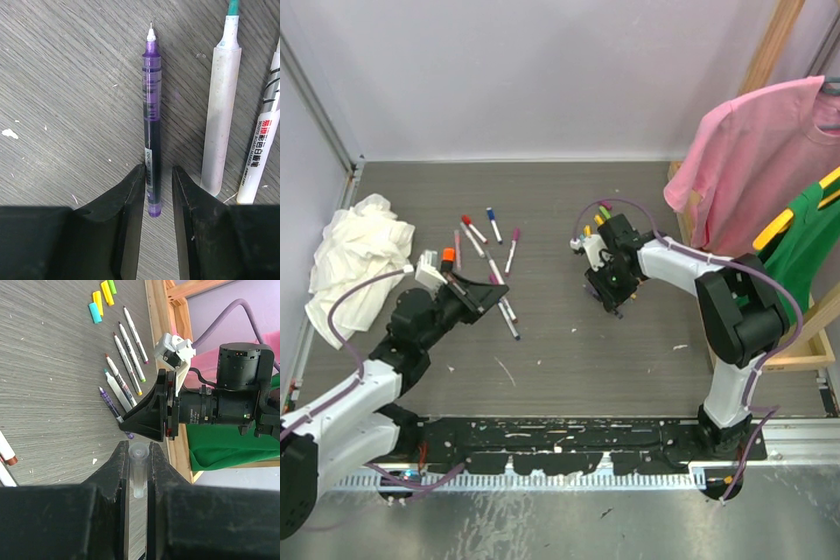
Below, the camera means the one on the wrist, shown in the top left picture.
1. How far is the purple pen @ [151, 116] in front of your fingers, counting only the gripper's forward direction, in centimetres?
That'd be 0.7 cm.
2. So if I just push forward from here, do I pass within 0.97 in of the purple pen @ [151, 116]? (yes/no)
No.
